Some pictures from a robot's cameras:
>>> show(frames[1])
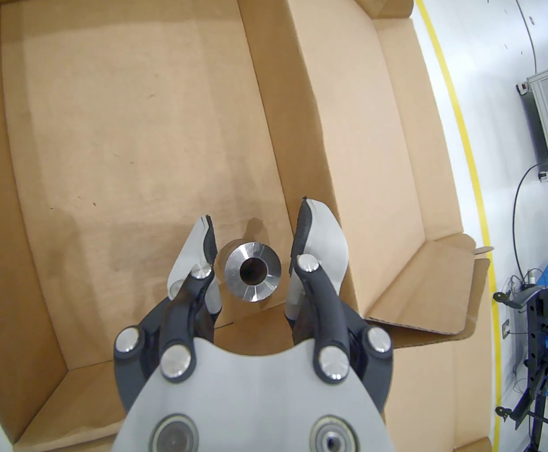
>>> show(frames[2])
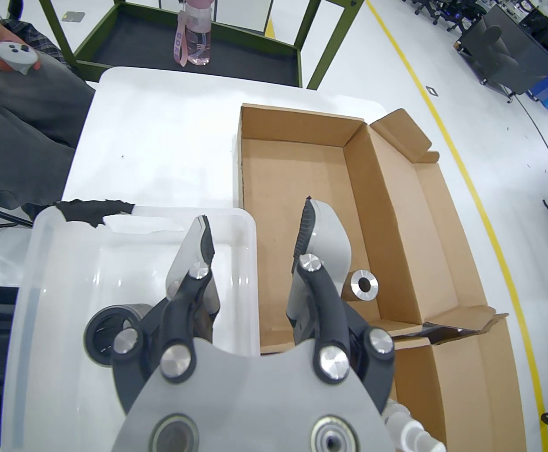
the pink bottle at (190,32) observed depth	55.0 centimetres
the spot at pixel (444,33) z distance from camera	261.2 centimetres
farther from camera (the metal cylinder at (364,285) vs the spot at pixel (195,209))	the metal cylinder at (364,285)
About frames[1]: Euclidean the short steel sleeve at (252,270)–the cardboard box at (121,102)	16.6 centimetres
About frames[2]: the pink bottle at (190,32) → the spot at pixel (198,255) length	76.3 centimetres
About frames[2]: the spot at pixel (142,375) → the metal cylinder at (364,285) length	27.0 centimetres
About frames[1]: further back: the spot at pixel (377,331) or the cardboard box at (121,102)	the cardboard box at (121,102)
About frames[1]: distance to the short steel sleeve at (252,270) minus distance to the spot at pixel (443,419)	-11.2 centimetres
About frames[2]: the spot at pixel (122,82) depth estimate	33.8 centimetres
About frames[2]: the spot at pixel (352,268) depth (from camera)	33.2 centimetres
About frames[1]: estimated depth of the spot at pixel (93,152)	14.8 centimetres
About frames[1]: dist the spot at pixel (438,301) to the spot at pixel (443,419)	23.4 centimetres
